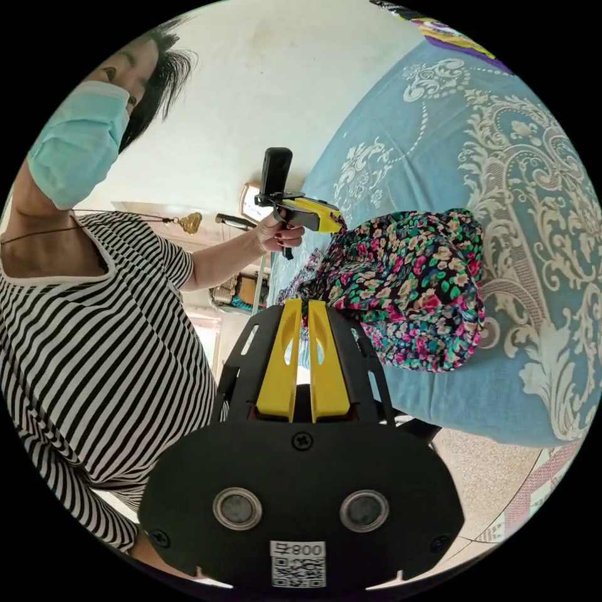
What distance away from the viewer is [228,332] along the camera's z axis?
277.4 centimetres

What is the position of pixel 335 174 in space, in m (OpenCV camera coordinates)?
(0.114, -0.462, 0.518)

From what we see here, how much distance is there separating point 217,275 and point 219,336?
8.783 feet

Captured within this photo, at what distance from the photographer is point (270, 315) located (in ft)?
0.334

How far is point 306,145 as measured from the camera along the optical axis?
2.105 ft

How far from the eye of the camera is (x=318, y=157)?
71.2cm

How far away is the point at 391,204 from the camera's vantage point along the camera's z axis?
0.915ft

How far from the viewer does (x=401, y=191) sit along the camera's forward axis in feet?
0.840

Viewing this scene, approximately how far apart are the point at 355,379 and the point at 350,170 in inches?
23.04

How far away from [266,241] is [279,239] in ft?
0.090

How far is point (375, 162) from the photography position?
32.8 cm

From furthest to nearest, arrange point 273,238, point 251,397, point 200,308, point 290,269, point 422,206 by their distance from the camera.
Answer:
point 200,308
point 290,269
point 273,238
point 422,206
point 251,397

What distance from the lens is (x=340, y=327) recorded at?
0.312ft

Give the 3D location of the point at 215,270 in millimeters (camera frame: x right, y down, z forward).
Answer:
(-210, -84, 387)

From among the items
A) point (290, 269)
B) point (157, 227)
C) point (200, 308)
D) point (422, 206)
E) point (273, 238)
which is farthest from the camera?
point (200, 308)

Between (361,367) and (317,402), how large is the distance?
0.026 metres

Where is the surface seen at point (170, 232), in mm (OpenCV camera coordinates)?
(-1589, -880, 1663)

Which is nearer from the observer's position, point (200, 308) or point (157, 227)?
point (157, 227)

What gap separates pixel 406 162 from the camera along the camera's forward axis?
24.1cm

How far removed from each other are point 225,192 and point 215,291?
145.1 cm

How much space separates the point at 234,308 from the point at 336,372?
8.326 ft

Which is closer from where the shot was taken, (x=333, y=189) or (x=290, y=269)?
(x=333, y=189)

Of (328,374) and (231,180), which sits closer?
(328,374)
